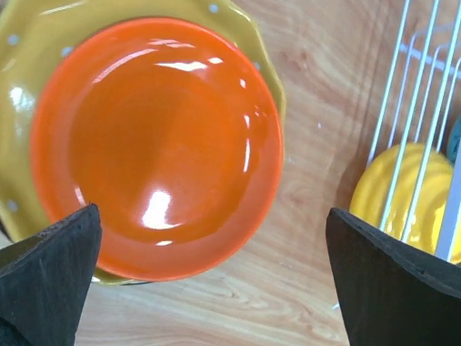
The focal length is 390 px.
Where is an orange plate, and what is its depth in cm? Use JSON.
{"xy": [157, 137], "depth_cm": 23.7}
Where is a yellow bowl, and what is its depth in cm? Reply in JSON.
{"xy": [369, 198], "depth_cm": 30.7}
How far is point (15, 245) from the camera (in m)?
0.103
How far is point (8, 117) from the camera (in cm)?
21.5
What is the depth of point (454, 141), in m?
0.351
